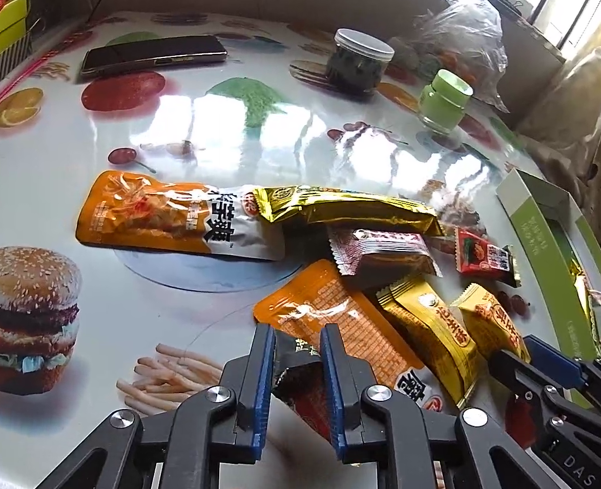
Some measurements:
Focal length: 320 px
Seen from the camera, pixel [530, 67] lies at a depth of 53.9 centimetres.
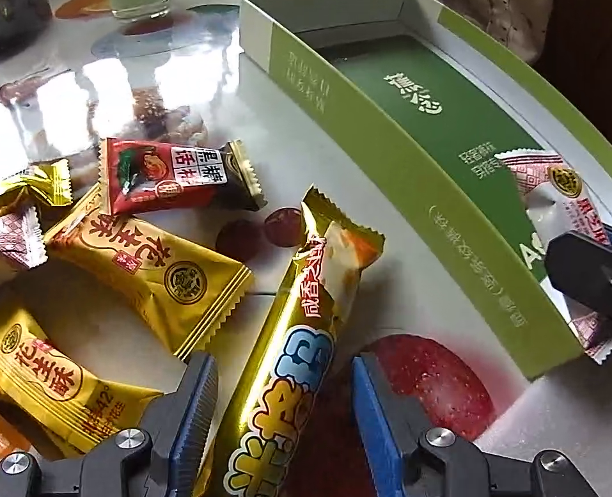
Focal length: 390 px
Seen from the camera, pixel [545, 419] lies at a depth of 12.4 centimetres.
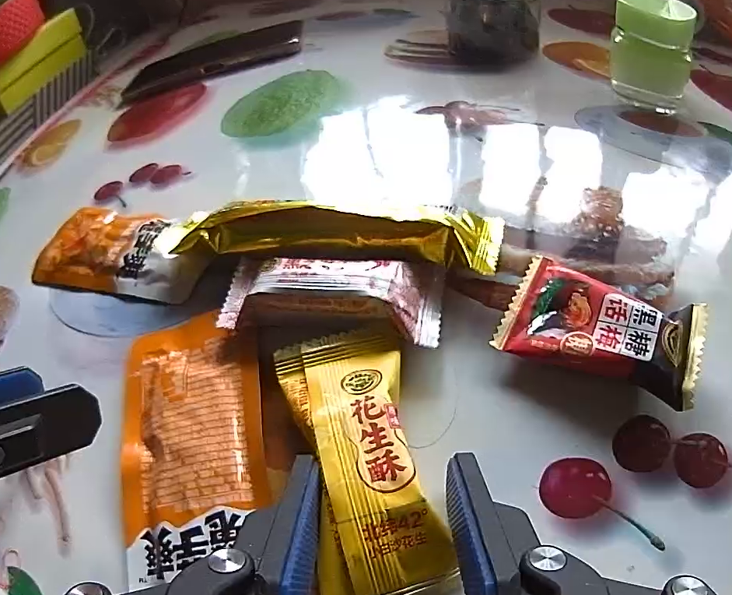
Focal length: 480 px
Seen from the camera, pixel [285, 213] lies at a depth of 17.0 centimetres.
